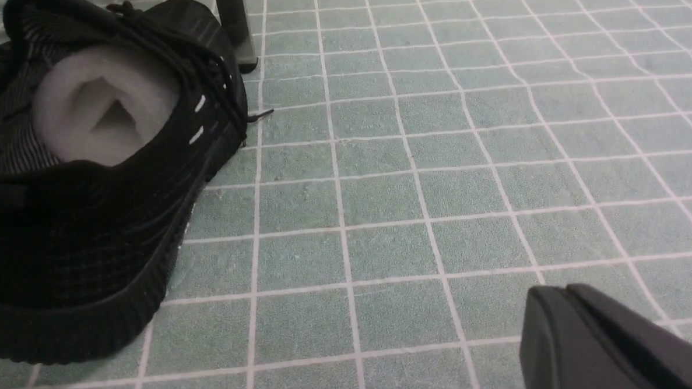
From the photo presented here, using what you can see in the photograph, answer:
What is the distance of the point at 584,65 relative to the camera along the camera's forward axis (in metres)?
0.40

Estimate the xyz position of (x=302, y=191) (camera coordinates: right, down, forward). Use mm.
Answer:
(-26, -2, 316)

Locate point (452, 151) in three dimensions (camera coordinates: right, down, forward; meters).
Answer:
(0.068, -0.028, 0.337)

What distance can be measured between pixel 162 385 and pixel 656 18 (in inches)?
18.31

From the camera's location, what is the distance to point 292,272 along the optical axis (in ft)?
0.90

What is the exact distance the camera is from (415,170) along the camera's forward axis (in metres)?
0.33

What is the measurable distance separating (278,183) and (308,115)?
7.0 centimetres

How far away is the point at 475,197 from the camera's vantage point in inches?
12.09

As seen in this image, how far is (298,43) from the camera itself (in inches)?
17.43

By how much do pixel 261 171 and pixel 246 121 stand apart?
0.04 metres

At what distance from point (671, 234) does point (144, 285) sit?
0.885 feet

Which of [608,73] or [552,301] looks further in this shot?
[608,73]

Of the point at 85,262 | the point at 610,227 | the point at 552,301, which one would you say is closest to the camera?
the point at 552,301

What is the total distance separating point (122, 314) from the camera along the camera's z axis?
0.767 ft

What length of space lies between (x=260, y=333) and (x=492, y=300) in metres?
0.11

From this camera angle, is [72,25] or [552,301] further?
[72,25]

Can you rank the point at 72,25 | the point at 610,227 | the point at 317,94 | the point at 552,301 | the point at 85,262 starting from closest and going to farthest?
the point at 552,301
the point at 85,262
the point at 72,25
the point at 610,227
the point at 317,94

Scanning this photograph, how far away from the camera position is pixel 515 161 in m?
0.33

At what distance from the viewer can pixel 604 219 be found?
0.29 meters

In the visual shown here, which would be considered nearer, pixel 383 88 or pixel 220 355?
pixel 220 355

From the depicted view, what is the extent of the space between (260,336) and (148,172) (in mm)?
91

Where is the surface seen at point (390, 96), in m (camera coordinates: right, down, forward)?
(0.032, -0.070, 0.382)

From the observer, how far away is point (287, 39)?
448 mm
